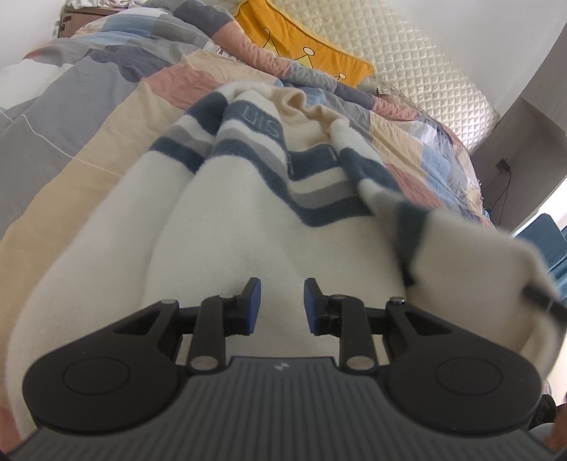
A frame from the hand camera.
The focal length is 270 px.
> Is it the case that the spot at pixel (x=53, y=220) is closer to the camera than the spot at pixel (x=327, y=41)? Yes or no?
yes
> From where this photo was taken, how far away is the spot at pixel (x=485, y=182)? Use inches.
63.2 inches
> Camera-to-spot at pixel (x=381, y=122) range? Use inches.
30.4 inches
